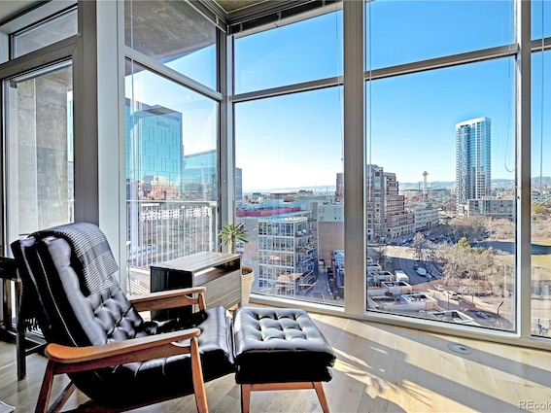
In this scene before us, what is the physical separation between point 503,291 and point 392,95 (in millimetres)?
1972

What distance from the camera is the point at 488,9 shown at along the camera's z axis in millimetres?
2562

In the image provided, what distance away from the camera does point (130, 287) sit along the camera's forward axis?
8.32 ft

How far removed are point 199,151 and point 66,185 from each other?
4.43ft

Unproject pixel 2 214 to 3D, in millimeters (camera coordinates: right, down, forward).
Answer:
(-2415, 69, 2639)

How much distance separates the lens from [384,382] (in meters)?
1.99

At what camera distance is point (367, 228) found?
3.00 metres

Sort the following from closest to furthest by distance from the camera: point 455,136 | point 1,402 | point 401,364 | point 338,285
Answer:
point 1,402 < point 401,364 < point 455,136 < point 338,285

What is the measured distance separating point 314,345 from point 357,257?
156cm

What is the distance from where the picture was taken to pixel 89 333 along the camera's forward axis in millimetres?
1450

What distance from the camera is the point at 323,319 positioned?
3.00 meters

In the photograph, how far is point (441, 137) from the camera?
108 inches

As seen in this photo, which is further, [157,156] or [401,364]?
[157,156]

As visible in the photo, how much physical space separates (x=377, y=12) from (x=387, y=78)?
2.11ft

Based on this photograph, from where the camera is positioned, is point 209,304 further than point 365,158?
No

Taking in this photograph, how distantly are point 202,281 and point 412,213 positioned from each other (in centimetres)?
202

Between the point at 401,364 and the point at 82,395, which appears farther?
the point at 401,364

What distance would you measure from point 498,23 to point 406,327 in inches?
107

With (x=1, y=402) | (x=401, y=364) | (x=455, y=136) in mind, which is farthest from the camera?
(x=455, y=136)

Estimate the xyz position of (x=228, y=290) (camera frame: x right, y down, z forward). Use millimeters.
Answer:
(-436, 776, 2813)

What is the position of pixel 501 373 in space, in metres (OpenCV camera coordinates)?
(1.53, 1.13, 2.08)

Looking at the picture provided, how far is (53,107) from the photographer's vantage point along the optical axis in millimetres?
2494

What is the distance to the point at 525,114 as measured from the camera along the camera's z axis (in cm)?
245
